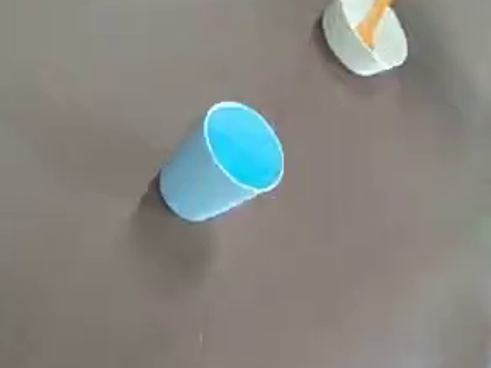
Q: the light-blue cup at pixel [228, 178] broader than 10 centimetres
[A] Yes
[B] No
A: B
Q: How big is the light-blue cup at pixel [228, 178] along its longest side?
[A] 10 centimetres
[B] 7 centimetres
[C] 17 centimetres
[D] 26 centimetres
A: A
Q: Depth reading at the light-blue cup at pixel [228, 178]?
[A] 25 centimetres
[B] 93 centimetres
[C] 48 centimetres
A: C
